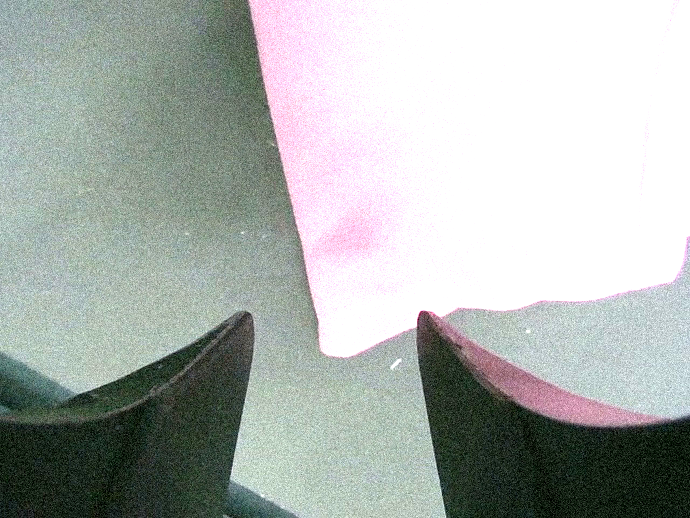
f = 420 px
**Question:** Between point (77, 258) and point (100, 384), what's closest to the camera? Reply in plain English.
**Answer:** Pretty sure it's point (77, 258).

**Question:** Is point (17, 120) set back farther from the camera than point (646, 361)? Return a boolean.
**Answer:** false

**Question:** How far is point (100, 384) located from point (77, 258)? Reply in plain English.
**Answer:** I get 2.6 inches.

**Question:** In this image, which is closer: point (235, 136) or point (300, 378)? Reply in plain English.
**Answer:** point (235, 136)

